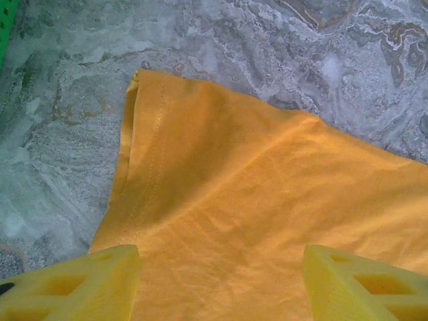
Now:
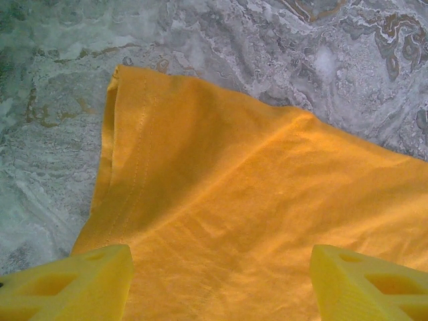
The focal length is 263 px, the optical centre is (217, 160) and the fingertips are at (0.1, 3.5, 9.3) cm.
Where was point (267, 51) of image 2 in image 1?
[276, 57]
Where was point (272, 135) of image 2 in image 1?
[280, 137]
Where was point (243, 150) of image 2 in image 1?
[251, 150]
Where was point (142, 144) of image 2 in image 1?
[158, 142]
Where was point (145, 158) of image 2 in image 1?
[160, 155]
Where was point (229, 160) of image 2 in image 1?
[238, 159]
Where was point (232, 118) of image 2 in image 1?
[242, 120]
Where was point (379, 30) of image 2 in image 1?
[385, 38]
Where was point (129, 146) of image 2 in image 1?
[146, 145]
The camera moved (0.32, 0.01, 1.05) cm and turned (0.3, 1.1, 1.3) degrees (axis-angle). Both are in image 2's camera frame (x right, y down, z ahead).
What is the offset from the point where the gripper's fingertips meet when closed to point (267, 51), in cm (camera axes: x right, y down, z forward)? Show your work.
Match in image 1: (276, 57)
Lens distortion: small
With the camera's turn undone = (276, 57) rotated by (-0.3, -1.1, -1.3) degrees = (268, 58)
Shift in y = 58 − 51 = 7 px, too small to triangulate
Estimated depth ≈ 17.4 cm
Right of the camera = (x − centre x) × depth ÷ focal length = (267 − 217) × 17.4 ÷ 263 = 3.3 cm
Down from the camera = (y − centre y) × depth ÷ focal length = (51 − 160) × 17.4 ÷ 263 = -7.2 cm
From the fingertips = (right, down, depth) − fingertips = (3.3, -7.2, 17.4) − (0.1, 3.5, 9.3) = (3.2, -10.7, 8.1) cm
Would the fingertips close on that exact spot? no
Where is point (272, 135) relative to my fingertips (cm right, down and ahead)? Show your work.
Match in image 1: (280, 137)
Lens distortion: small
With the camera's turn undone = (280, 137) rotated by (-0.3, -1.1, -1.3) degrees = (274, 137)
Shift in x = 274 − 272 = 2 px, too small to triangulate
Estimated depth ≈ 16.3 cm
Right of the camera = (x − centre x) × depth ÷ focal length = (272 − 217) × 16.3 ÷ 263 = 3.4 cm
Down from the camera = (y − centre y) × depth ÷ focal length = (135 − 160) × 16.3 ÷ 263 = -1.5 cm
From the fingertips = (right, down, depth) − fingertips = (3.4, -1.5, 16.3) − (0.1, 3.5, 9.3) = (3.3, -5.0, 7.0) cm
Would the fingertips close on that exact spot? no
